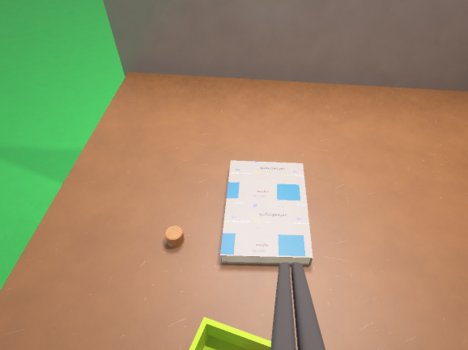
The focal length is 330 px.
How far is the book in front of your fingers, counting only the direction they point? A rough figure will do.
351 mm.
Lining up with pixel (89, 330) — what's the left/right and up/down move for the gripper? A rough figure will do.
239 mm left and 248 mm down.
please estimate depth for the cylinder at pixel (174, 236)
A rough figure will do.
491 mm.
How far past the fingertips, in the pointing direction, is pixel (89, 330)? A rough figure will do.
196 mm.
